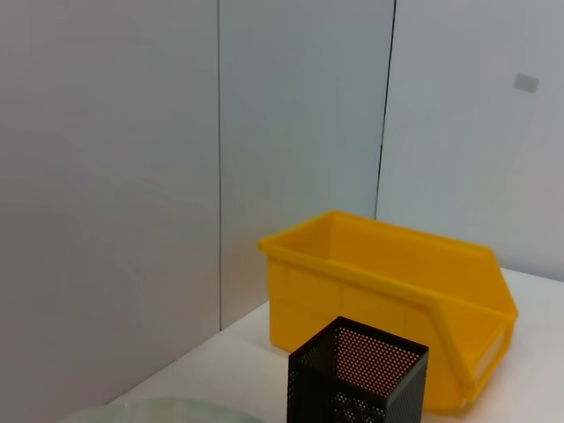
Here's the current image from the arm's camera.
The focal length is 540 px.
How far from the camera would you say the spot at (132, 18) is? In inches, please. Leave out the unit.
16.5
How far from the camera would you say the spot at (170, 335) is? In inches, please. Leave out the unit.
21.0
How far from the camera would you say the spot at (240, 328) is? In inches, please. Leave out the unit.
24.0
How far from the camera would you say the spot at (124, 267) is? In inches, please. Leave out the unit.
18.3
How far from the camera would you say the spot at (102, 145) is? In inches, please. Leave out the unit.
16.5
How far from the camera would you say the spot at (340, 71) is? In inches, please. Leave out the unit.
27.7
